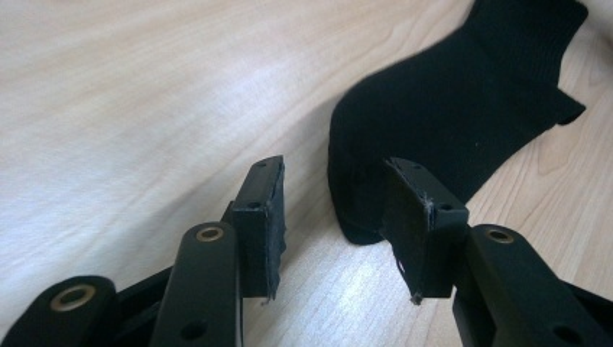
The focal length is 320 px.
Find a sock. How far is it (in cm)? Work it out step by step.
Position in the image: (451, 109)
Opposite edges: (417, 53), (497, 167)
Size in pixels = sqrt((497 - 417)^2 + (167 - 53)^2) = 139 px
Actual size: about 8.4 cm
Distance = focal length * actual size / size in pixels = 320 * 8.4 / 139 = 19.3 cm
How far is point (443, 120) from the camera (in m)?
0.18
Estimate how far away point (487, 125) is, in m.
0.19
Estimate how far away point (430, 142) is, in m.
0.17
